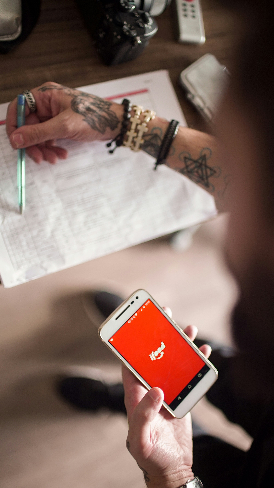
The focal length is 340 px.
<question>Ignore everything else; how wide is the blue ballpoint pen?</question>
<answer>0.9 cm</answer>
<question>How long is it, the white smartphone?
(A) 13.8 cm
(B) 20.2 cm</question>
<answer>A</answer>
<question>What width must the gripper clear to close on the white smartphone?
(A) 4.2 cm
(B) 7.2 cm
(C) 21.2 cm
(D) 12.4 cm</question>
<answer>B</answer>
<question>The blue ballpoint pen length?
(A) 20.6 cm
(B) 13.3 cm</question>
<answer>B</answer>
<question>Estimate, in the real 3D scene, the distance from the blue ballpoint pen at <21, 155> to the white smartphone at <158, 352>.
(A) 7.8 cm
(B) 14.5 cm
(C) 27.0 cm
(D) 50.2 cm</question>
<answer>C</answer>
